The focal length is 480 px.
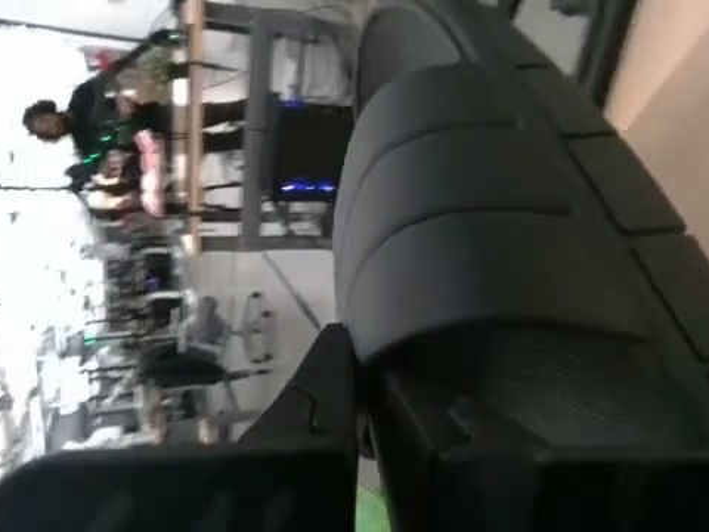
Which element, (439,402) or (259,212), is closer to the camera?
(439,402)

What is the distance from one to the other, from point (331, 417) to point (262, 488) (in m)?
0.031

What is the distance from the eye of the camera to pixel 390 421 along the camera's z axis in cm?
8.1

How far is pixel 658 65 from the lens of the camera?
0.340 metres

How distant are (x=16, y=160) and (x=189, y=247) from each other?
1.306 metres

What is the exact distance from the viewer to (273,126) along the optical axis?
87.69 inches

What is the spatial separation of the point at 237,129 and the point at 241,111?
9.6cm

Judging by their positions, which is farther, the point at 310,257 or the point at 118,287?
the point at 118,287

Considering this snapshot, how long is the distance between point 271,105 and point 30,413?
3.101 metres

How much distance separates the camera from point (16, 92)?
2611 mm

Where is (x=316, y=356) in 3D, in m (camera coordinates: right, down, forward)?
(-0.007, 0.017, 0.089)

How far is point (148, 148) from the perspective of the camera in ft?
7.692

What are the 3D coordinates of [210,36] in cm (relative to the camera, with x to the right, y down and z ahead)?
(-73.9, -117.7, 240.2)

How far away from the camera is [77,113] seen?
240.0 cm

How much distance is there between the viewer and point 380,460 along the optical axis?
90 mm

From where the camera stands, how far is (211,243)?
2.567m

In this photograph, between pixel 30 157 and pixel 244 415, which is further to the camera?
pixel 244 415
